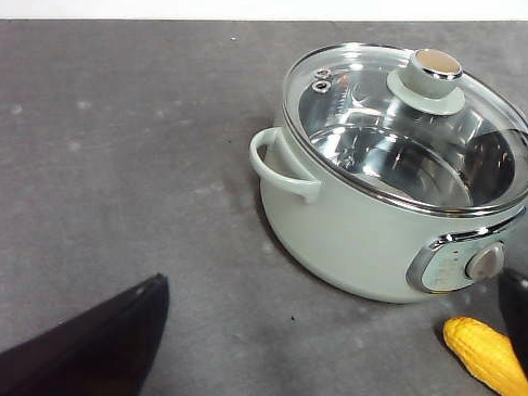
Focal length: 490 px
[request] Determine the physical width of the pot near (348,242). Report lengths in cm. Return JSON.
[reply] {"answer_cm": 20.4}
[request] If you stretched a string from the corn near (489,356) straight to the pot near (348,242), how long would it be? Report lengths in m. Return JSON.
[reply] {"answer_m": 0.147}
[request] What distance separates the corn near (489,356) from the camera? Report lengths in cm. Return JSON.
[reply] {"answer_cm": 39.9}
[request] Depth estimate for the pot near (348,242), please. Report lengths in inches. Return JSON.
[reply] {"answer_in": 15.5}
